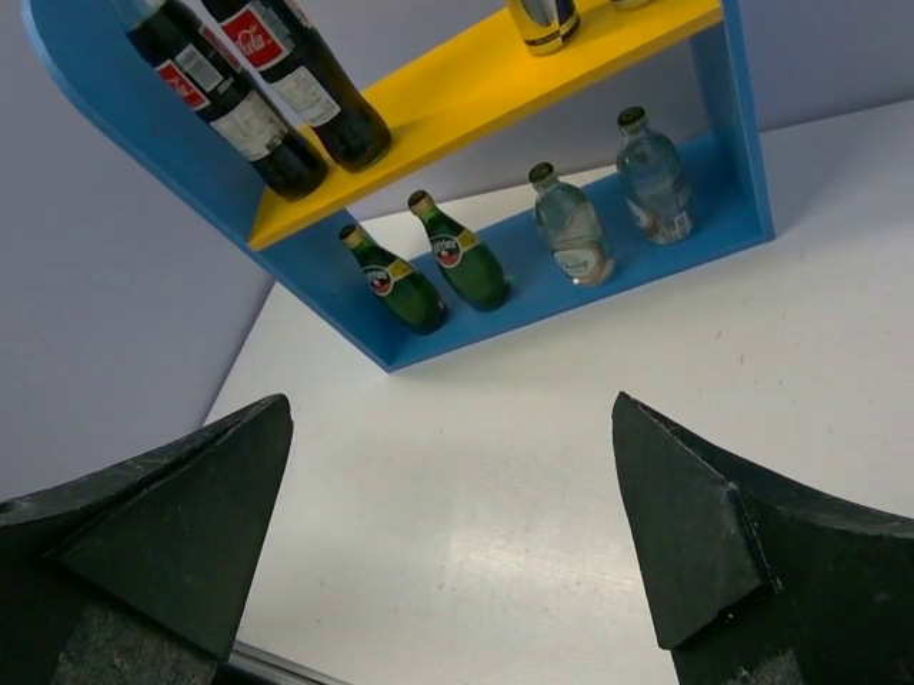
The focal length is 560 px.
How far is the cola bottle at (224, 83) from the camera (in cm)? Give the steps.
Actual size ≈ 5.6 cm
Edges: (195, 111), (240, 69)
Size in pixels = sqrt((240 - 195)^2 + (111 - 69)^2) = 62 px
Distance from the camera = focal length * actual size / size in pixels = 560 * 5.6 / 62 = 50.6 cm
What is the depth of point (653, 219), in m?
0.620
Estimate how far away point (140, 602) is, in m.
0.083
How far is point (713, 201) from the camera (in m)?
0.657
